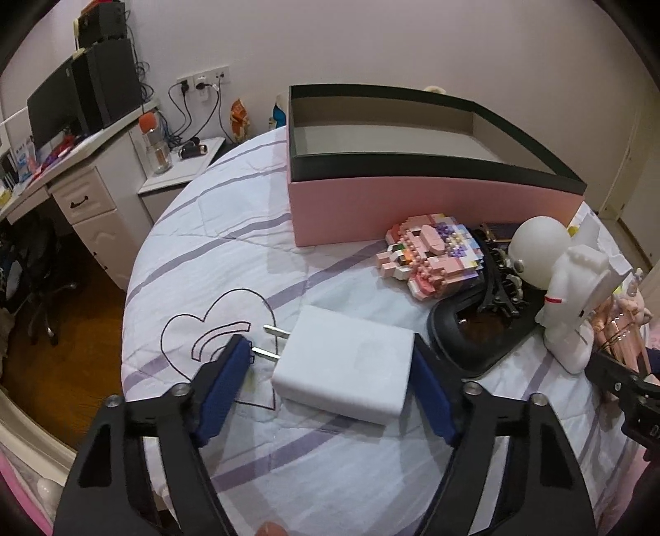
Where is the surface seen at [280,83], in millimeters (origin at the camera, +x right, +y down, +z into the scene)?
(-187, -812, 865)

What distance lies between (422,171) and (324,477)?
156 millimetres

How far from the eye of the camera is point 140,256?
15.8 centimetres

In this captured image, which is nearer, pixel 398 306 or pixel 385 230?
pixel 398 306

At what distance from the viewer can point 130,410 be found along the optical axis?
5.6cm

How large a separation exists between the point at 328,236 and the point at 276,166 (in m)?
0.12

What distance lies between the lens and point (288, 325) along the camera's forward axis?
12.0 centimetres

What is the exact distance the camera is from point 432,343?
113mm

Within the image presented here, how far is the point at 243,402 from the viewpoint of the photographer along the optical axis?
96mm

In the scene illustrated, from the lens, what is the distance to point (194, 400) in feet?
0.22

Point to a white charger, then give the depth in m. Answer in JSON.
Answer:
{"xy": [345, 369], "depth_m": 0.089}

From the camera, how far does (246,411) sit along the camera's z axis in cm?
9.4

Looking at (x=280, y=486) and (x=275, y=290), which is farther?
(x=275, y=290)

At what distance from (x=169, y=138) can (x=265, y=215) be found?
1.19 m

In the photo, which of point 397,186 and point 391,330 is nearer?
point 391,330

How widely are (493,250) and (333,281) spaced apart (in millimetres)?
104

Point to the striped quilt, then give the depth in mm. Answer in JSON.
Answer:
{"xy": [230, 256], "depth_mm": 149}

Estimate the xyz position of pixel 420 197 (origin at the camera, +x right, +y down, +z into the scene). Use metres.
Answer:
(0.057, -0.044, 0.139)

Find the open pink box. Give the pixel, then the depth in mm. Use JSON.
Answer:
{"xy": [412, 206], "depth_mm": 143}

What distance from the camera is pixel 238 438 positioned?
3.37 inches
